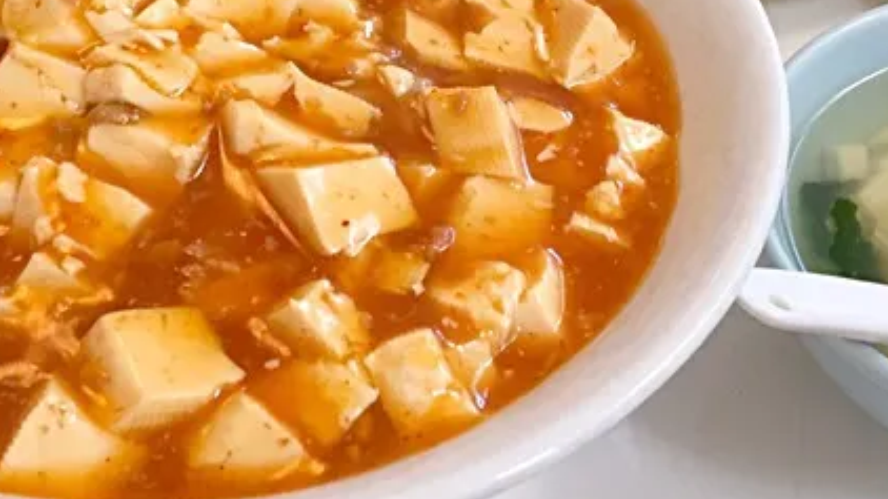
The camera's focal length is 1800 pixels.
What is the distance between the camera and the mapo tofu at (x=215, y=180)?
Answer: about 13.2 inches
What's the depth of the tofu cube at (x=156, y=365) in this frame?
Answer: about 11.8 inches
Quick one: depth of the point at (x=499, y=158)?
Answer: about 13.3 inches
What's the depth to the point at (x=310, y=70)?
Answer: about 14.0 inches
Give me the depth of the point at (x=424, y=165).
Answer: about 13.4 inches
